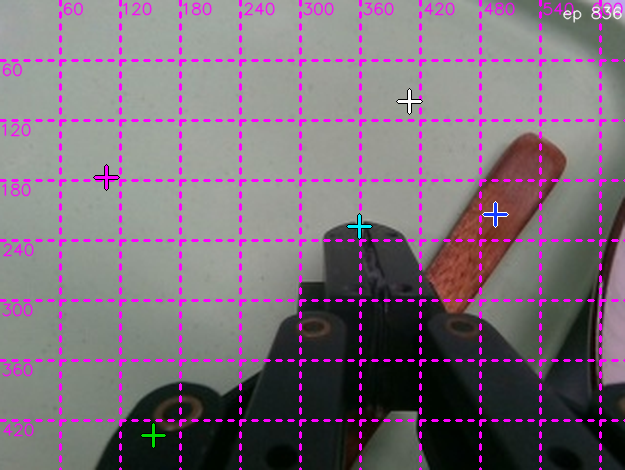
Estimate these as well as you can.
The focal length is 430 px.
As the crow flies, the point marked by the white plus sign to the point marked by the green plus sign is 11.6 centimeters.
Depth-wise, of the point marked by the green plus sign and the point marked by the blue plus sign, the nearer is the point marked by the green plus sign.
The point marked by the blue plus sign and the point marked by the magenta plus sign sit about 11.5 centimeters from each other.
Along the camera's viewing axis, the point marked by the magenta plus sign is 13.1 centimeters out.
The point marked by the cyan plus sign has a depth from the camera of 12.1 centimeters.
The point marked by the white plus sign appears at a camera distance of 13.3 centimeters.
